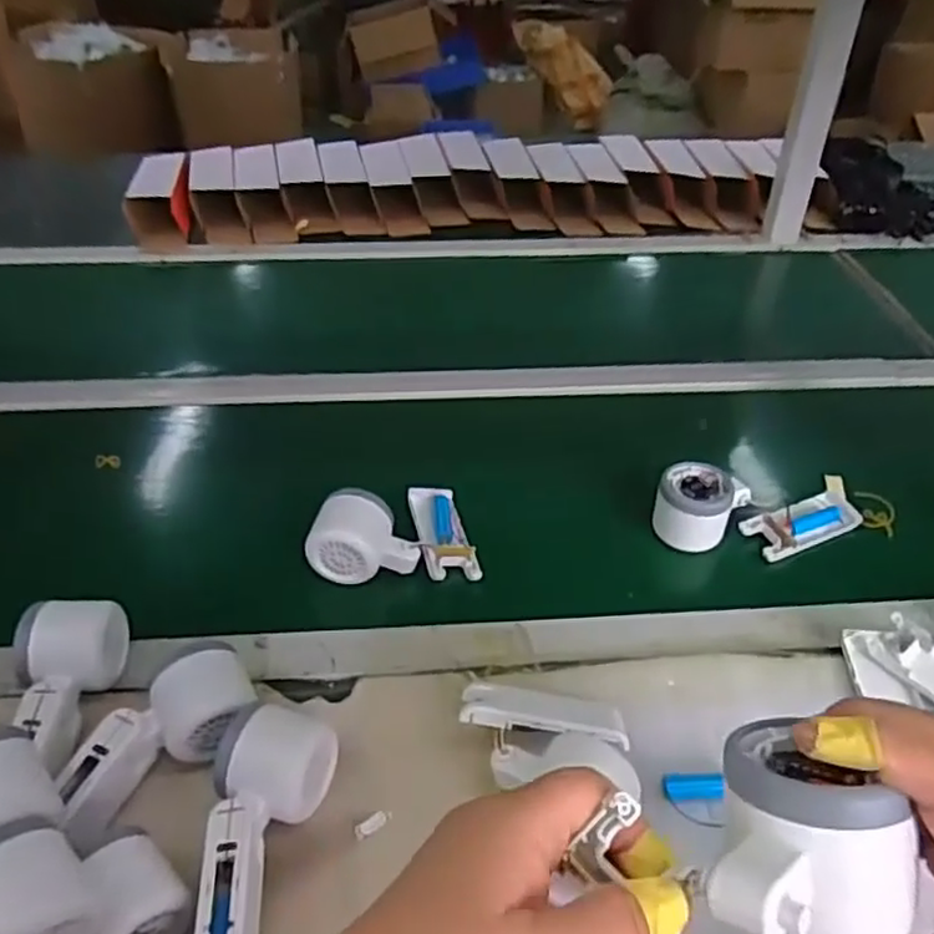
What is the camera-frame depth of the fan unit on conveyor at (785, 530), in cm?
66.8
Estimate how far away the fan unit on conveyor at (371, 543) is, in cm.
63.7
